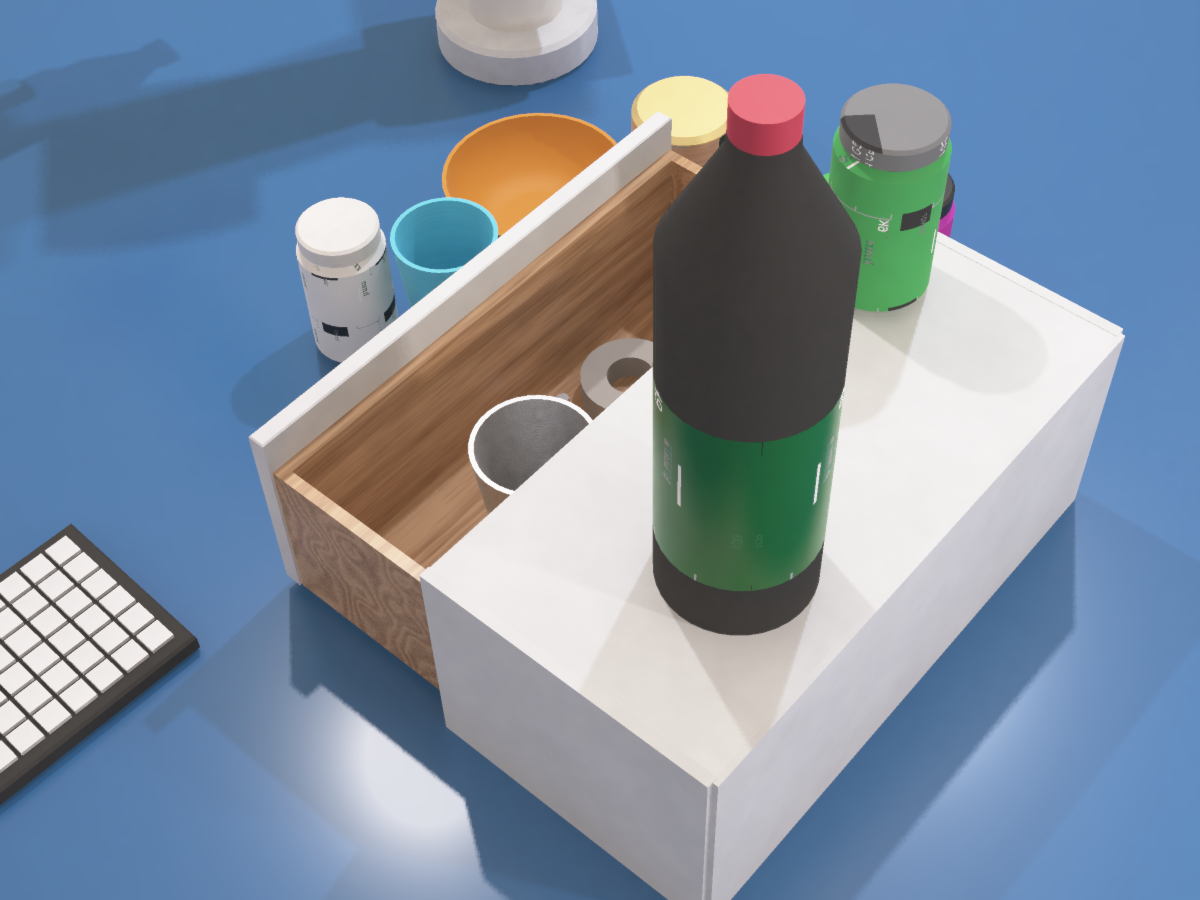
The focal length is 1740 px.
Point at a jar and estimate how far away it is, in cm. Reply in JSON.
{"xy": [892, 187], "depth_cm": 94.6}
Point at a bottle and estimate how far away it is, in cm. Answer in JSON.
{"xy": [749, 369], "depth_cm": 73.1}
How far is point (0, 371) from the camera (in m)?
1.226
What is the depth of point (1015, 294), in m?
1.036
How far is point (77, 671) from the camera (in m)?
1.051
